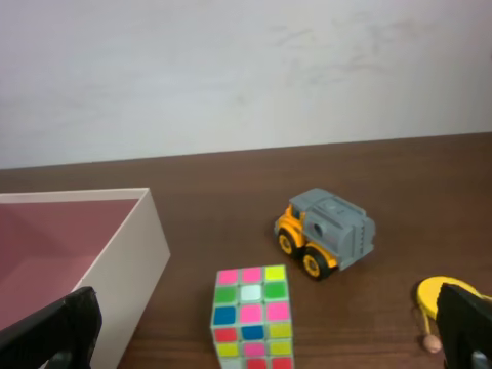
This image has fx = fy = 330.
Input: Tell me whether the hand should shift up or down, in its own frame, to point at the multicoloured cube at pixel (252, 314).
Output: Shift down.
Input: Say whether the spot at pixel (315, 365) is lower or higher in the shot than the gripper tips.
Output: The spot at pixel (315, 365) is lower in the shot.
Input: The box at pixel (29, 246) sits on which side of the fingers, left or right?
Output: Looks like left.
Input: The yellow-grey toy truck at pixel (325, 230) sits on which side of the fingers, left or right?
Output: Looks like right.
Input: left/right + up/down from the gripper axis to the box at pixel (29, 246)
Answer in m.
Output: Go 0.272 m left and 0.157 m down.
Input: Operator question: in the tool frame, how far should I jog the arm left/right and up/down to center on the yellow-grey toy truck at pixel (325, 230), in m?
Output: Move 0.059 m right and 0.093 m down.
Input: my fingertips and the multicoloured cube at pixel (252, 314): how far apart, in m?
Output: approx 0.151 m
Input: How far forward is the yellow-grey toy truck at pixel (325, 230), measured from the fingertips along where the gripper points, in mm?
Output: 186 mm or so.
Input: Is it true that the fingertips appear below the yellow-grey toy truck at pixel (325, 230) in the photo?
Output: Yes.
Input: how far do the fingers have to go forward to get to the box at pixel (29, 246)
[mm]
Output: The box at pixel (29, 246) is 248 mm ahead.
